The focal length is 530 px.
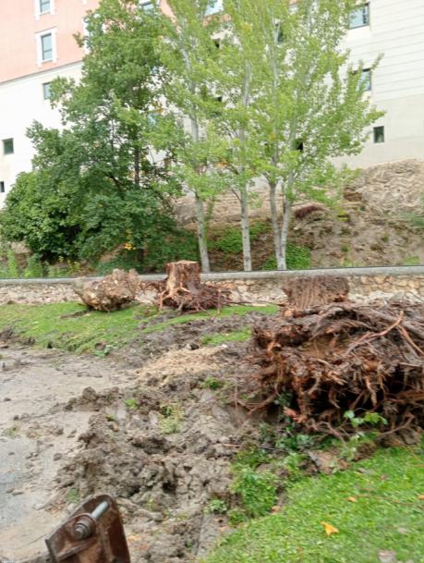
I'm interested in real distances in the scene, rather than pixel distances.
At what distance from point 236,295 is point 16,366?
5855 millimetres

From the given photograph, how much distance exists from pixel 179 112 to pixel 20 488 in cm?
1945

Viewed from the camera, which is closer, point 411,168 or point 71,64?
point 411,168

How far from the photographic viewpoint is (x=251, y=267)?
21062mm

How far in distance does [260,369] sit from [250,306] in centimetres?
751

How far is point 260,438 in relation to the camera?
5.22 metres

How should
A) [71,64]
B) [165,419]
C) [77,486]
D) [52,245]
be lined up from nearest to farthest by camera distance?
1. [77,486]
2. [165,419]
3. [52,245]
4. [71,64]

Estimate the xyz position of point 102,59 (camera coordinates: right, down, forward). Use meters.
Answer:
(-4.28, -8.70, 20.73)

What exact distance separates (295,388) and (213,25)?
18469 millimetres

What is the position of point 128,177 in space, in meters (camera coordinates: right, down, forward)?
(-3.57, -4.44, 22.68)

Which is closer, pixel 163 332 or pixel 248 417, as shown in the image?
pixel 248 417

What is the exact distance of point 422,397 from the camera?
187 inches

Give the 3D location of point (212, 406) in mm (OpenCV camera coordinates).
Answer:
(0, 1485, 6280)

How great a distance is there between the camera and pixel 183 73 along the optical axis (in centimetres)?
1971

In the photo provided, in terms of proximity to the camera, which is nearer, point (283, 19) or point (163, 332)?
point (163, 332)

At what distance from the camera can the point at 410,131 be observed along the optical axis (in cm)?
2365

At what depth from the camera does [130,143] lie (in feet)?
71.3

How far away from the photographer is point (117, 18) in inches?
848

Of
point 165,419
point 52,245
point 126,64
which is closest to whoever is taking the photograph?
point 165,419

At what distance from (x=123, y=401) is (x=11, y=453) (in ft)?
5.11

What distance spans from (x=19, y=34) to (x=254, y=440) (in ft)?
132

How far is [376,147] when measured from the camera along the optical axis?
24405mm

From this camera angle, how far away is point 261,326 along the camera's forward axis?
5737mm
